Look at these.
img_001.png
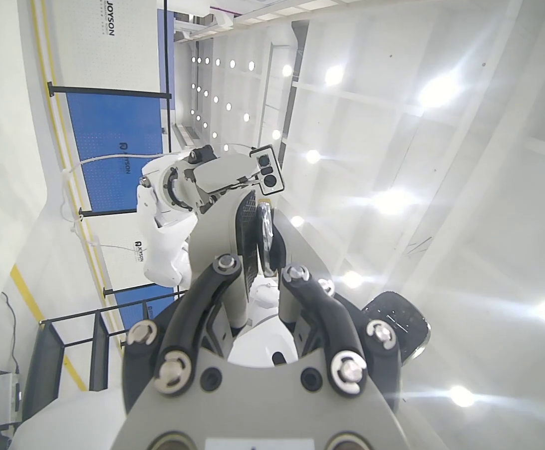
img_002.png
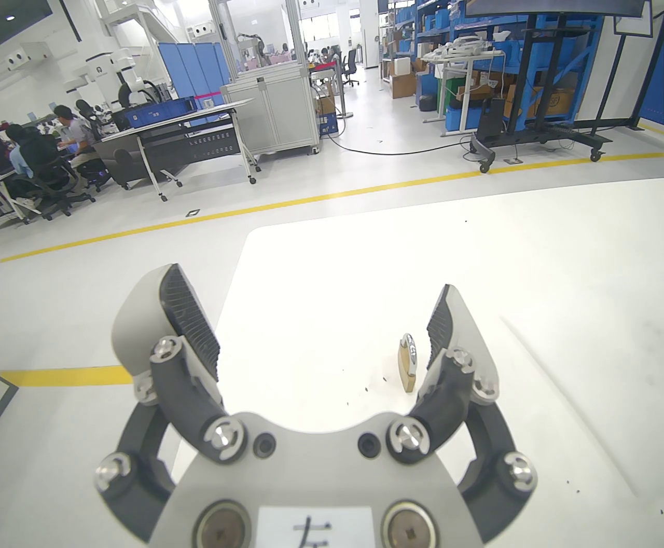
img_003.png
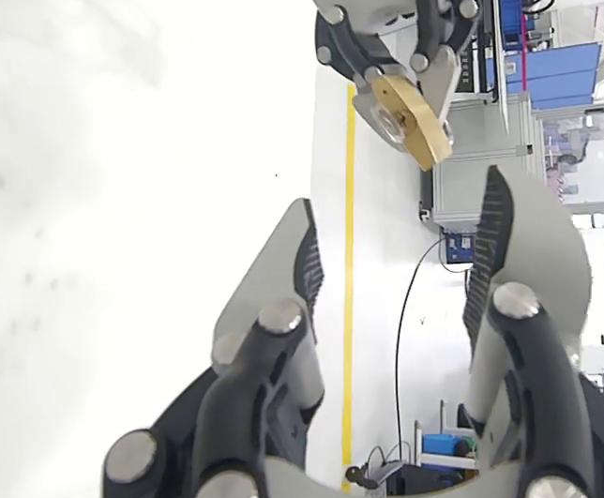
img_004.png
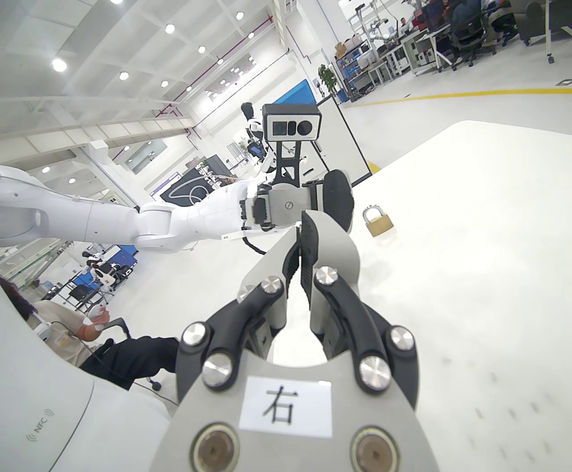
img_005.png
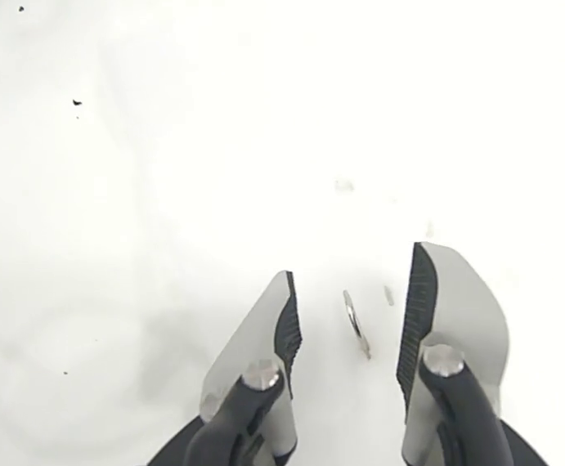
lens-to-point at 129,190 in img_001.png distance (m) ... 3.18
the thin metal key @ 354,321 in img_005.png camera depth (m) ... 0.16
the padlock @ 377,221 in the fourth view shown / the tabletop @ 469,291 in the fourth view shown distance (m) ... 0.19
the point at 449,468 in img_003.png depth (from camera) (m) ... 2.96
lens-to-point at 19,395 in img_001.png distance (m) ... 1.24
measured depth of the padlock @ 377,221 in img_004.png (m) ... 0.41
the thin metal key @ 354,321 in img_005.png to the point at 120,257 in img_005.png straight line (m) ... 0.10
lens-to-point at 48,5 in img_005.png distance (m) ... 0.20
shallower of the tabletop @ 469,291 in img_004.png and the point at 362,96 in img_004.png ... tabletop @ 469,291 in img_004.png
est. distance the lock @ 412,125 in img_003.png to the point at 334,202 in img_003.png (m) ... 1.97
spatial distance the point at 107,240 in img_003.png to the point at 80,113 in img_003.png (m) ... 0.09
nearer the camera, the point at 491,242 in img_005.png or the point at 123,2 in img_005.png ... point at 491,242 in img_005.png
